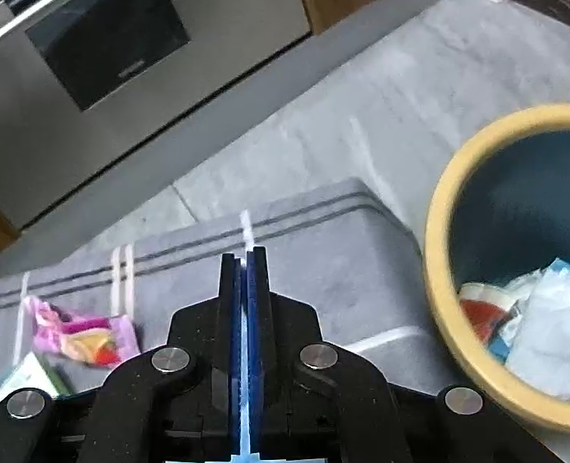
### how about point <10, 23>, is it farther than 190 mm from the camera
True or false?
true

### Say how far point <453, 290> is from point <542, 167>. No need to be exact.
Straight line: 175 mm.

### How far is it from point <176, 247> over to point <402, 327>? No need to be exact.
Approximately 208 mm.

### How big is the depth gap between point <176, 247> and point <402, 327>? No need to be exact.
Point <176, 247> is farther by 90 mm.

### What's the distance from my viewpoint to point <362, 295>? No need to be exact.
That's 341 mm.

